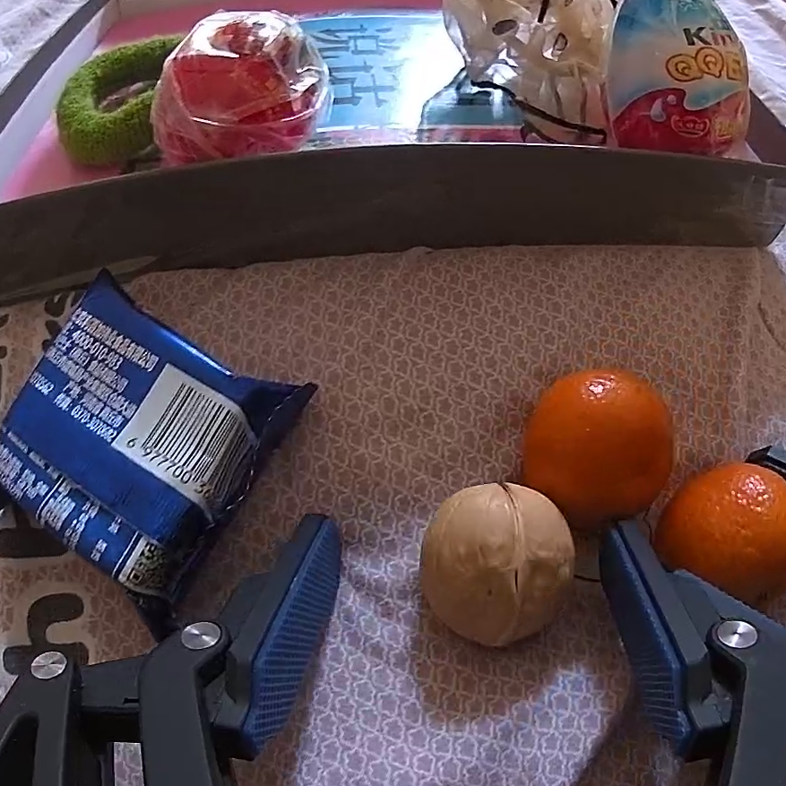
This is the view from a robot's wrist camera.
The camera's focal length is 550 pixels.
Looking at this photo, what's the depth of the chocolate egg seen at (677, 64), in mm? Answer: 132
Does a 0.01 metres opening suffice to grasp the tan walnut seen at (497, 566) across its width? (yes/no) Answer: No.
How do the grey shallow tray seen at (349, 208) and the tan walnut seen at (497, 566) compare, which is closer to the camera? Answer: tan walnut
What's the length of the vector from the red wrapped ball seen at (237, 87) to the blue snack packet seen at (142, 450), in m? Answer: 0.088
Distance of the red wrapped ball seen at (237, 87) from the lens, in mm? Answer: 112
